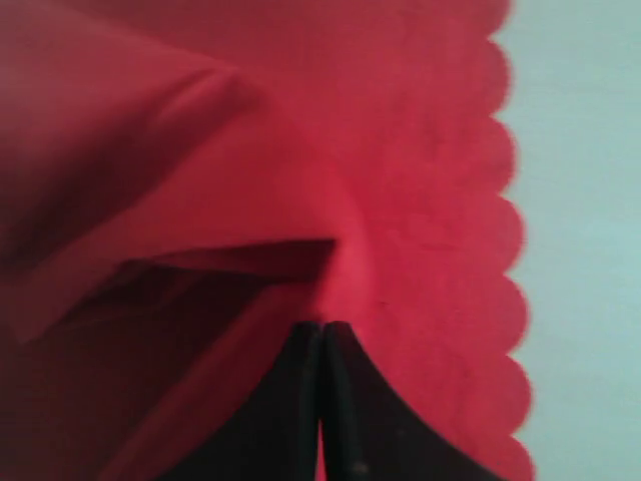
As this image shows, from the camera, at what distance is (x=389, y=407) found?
8.0 cm

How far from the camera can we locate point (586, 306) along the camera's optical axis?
0.23m

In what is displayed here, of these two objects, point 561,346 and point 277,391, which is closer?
point 277,391

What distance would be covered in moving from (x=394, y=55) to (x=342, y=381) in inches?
6.77

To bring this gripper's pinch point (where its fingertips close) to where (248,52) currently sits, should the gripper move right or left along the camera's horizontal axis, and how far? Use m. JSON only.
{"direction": "left", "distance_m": 0.033}

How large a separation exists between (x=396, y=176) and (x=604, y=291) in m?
0.11

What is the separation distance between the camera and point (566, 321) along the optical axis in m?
0.23

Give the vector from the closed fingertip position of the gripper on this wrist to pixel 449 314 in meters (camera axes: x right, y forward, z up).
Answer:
(0.058, 0.106, -0.009)

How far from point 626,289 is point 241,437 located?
0.21 metres

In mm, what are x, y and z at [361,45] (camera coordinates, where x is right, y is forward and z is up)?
(19, 222, 78)

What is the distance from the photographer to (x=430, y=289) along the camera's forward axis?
22.6 cm

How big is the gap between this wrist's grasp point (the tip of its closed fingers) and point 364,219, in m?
0.11

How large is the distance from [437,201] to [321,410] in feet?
0.46

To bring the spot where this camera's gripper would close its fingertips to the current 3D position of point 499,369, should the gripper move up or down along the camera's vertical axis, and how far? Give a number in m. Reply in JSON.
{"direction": "down", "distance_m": 0.034}

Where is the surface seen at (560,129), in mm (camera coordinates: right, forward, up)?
(110, 226, 41)

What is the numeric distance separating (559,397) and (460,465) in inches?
7.69

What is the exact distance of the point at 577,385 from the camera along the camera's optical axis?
22.8 cm

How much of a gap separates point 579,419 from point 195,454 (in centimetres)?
22.0

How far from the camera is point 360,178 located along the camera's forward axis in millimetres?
224

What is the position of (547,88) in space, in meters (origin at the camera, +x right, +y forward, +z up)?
(0.104, 0.225, 0.060)

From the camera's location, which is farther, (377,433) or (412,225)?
(412,225)

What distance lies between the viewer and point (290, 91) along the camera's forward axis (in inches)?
8.86

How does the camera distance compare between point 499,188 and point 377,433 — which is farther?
point 499,188

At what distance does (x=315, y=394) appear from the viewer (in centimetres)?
9.2

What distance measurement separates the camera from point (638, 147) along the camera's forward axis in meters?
0.23
